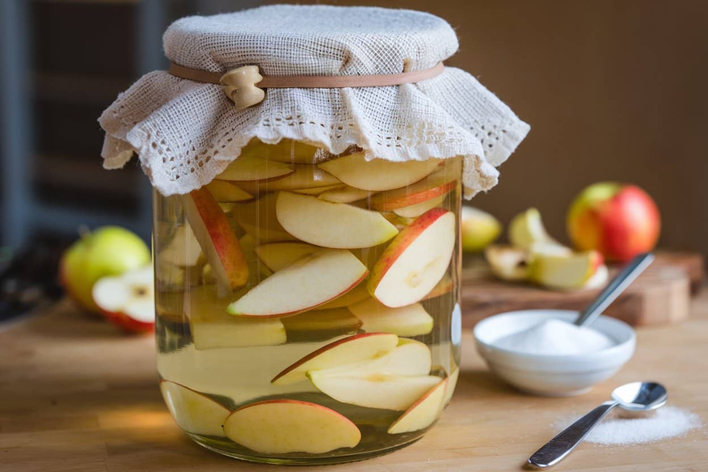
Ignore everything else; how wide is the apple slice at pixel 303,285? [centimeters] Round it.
2 cm
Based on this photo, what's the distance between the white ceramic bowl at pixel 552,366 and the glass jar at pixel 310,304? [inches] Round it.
6 in
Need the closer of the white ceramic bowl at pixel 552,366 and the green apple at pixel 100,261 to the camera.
the white ceramic bowl
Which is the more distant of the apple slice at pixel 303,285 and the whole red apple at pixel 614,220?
the whole red apple
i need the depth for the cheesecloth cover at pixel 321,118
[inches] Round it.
22 in
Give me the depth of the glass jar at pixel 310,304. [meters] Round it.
0.57 m
